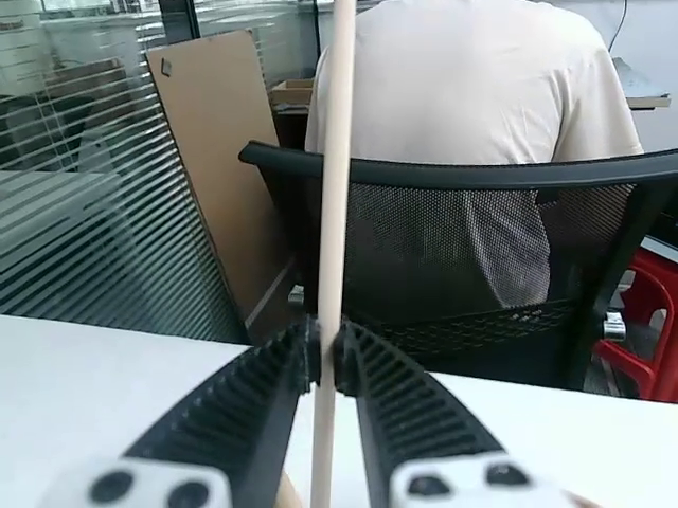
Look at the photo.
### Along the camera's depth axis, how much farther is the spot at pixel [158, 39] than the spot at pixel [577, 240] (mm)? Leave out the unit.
560

